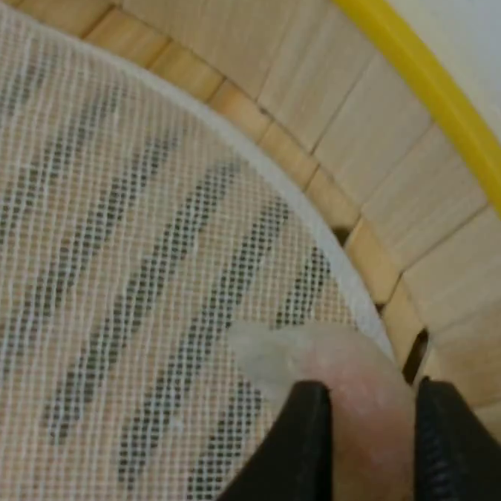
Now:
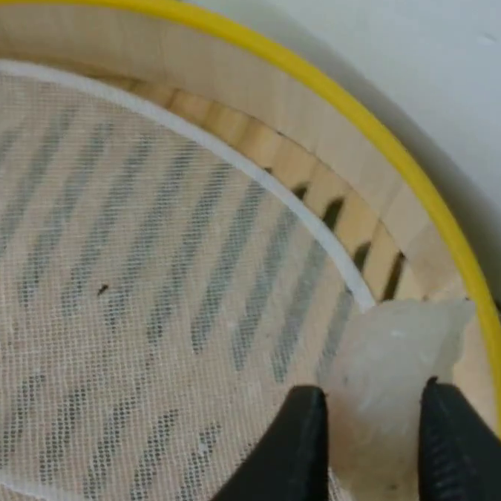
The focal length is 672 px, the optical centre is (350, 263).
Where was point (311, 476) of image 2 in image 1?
on the gripper
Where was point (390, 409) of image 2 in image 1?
moved
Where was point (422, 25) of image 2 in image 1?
out of view
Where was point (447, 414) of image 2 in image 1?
on the gripper
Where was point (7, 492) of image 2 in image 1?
out of view
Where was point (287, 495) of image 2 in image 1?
on the gripper
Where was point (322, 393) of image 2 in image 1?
on the gripper
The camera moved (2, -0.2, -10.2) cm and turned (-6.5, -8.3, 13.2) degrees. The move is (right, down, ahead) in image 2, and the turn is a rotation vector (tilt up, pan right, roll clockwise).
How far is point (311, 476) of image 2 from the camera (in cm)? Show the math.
Same point in image 1: it moves with the camera, so can't triangulate
Depth by eye ≈ 8.9 cm
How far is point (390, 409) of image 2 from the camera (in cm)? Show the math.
Same point in image 1: it moved, so can't triangulate
Depth by eye ≈ 11.3 cm
